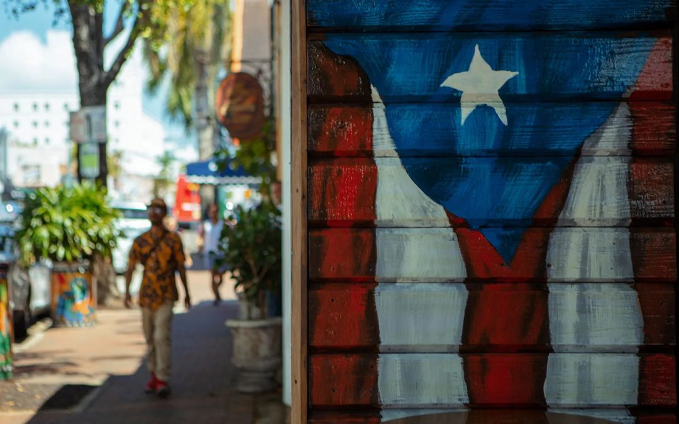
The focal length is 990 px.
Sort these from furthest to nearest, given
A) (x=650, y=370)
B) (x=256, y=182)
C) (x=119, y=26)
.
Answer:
(x=256, y=182)
(x=119, y=26)
(x=650, y=370)

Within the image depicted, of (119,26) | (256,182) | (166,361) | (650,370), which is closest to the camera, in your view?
(650,370)

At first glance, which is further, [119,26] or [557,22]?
[119,26]

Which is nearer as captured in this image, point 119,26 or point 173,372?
point 173,372

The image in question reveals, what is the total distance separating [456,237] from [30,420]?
17.3 feet

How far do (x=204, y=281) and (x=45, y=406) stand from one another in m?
17.0

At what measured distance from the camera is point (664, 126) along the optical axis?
4.66 m

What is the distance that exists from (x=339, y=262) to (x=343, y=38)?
3.50 ft

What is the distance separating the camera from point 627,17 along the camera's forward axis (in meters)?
4.68

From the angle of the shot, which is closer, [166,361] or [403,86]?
[403,86]

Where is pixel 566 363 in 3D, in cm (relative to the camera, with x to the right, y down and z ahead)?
(107, 71, 465)

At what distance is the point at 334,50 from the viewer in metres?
4.70

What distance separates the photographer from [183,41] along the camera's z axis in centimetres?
4556

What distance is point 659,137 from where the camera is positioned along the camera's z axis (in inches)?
183

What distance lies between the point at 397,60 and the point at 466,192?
0.71 metres

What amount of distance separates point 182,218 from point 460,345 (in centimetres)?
4951

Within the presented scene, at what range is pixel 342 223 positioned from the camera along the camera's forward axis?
4.66 m

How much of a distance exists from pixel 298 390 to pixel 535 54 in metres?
1.95

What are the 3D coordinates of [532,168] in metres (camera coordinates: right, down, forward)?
(0.92, -0.21, 4.69)

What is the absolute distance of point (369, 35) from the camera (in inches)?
185

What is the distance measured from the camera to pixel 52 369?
11242mm

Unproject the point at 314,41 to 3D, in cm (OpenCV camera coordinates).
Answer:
(-12, -81, 470)

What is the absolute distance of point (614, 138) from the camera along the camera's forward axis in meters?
4.66
